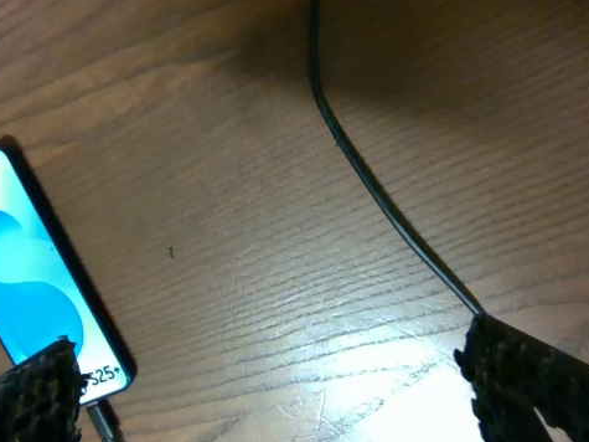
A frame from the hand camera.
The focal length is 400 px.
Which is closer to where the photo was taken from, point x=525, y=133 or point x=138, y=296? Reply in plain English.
Checking point x=525, y=133 against point x=138, y=296, the one with less depth is point x=525, y=133.

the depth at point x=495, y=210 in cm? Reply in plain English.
Seen from the camera, point x=495, y=210 lies at a depth of 19.3 centimetres.

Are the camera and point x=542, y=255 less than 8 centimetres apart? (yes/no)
No.

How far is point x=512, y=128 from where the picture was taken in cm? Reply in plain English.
In camera coordinates, point x=512, y=128 has a depth of 18.6 centimetres.

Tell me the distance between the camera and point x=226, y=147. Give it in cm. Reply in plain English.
By my estimate, point x=226, y=147 is 20.2 centimetres from the camera.

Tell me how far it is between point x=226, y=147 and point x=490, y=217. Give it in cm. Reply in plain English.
Going straight from point x=226, y=147 to point x=490, y=217 covers 13.0 centimetres.

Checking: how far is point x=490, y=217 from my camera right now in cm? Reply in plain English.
The camera is separated from point x=490, y=217 by 19.4 centimetres.

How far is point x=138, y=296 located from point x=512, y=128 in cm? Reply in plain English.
The distance of point x=138, y=296 from point x=512, y=128 is about 20.7 centimetres.

